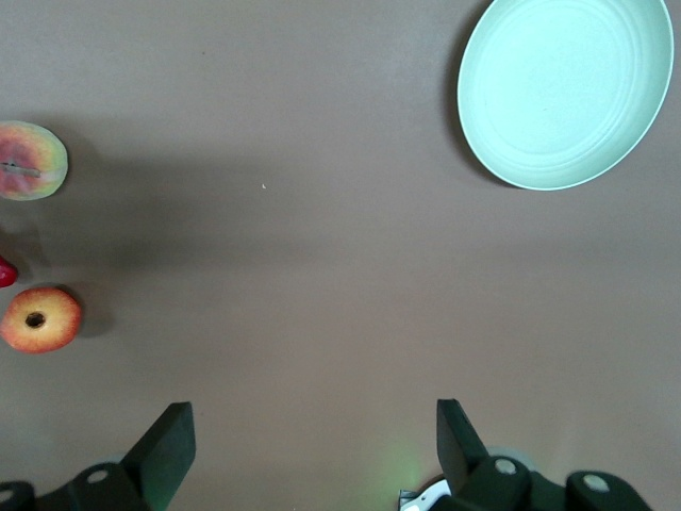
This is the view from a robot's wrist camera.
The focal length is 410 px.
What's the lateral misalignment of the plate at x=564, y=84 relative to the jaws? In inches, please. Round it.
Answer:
Right by 10 inches
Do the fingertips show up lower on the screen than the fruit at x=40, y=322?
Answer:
Yes
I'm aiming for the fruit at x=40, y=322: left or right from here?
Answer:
Left
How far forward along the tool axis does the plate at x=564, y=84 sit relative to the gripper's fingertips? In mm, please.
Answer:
303 millimetres
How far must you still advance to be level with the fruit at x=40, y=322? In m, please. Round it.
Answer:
0.30 metres
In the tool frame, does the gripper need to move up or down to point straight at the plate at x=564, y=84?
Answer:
Up
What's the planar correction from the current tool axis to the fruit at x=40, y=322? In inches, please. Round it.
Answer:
Left by 13 inches, down by 2 inches
